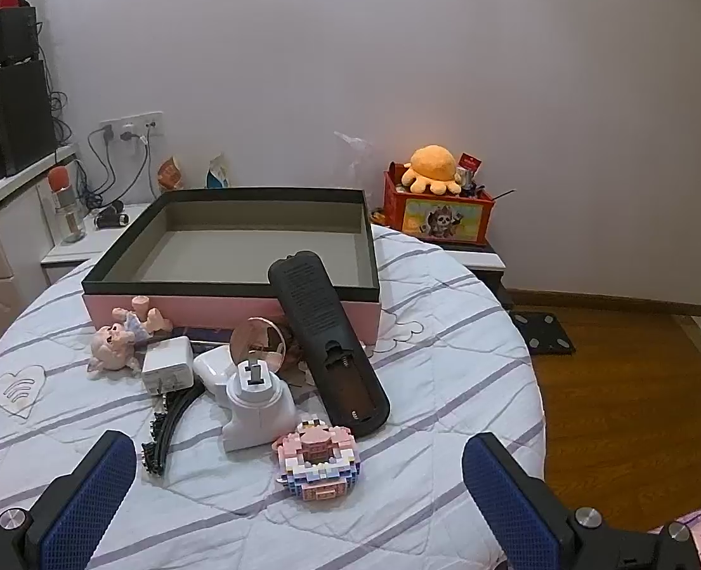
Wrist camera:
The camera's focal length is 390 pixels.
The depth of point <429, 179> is 116.7 centimetres.
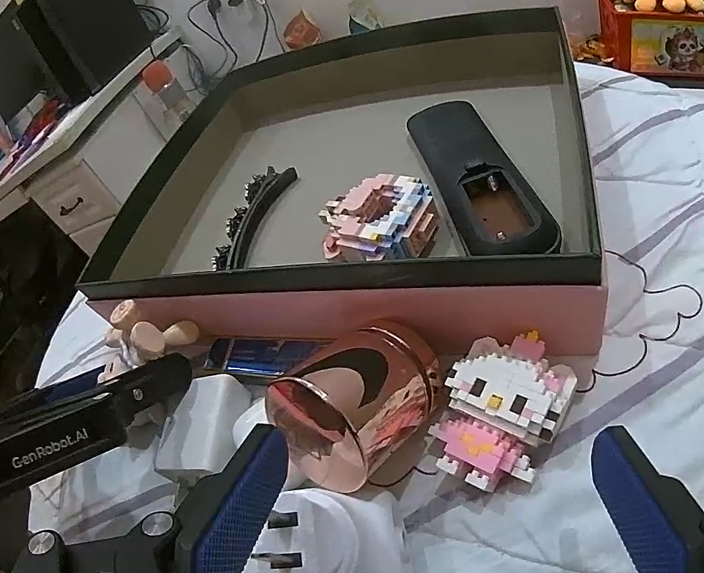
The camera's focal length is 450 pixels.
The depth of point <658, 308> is 15.9 centimetres.
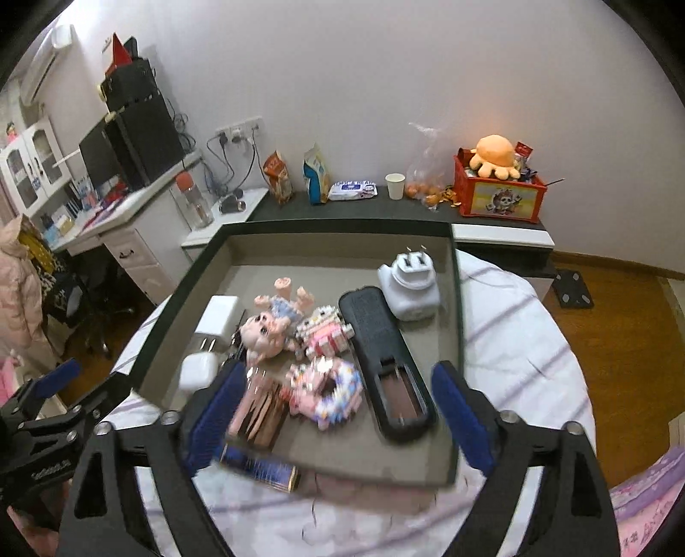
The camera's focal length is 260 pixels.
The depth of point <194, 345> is 26.8 centimetres.
